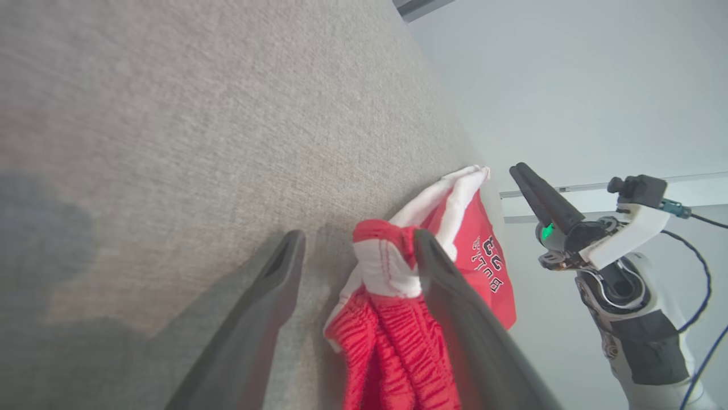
[request] Tell me how far it is between the spot at pixel (170, 188) and the spot at pixel (567, 148).
(A) 1.08m
(B) 0.50m
[reply] A
[request] Which is further into the scene, the spot at pixel (230, 74) or the spot at pixel (542, 158)?
(A) the spot at pixel (542, 158)
(B) the spot at pixel (230, 74)
[reply] A
[request] How much distance separates the camera from the spot at pixel (567, 148)?
(A) 1.83m
(B) 0.88m
(C) 3.80m
(D) 0.42m
[reply] B
[request] How much distance separates the camera from the spot at pixel (195, 310)?
(A) 0.04m
(B) 0.09m
(C) 0.02m
[reply] B
[request] Depth estimate for the spot at pixel (170, 188), please.
(A) 0.09m
(B) 0.13m
[reply] A
[request] What distance separates the spot at pixel (172, 279) from the camera?
(A) 0.05m
(B) 0.08m
[reply] B
